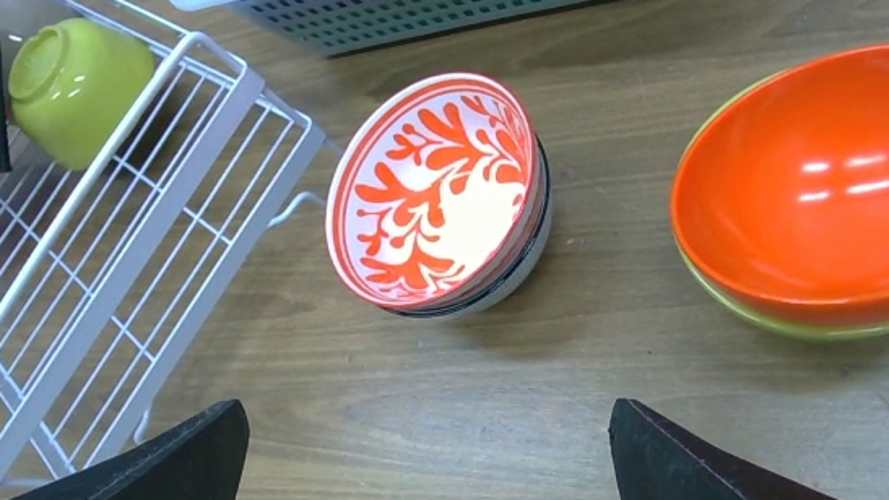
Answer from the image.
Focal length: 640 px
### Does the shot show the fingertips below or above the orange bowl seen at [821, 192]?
below

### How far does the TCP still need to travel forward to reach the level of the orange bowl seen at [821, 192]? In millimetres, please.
about 120 millimetres

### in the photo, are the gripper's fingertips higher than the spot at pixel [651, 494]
yes

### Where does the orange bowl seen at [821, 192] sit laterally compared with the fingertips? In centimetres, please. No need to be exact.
right by 15 centimetres

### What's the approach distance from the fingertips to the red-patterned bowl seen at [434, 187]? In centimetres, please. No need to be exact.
about 20 centimetres

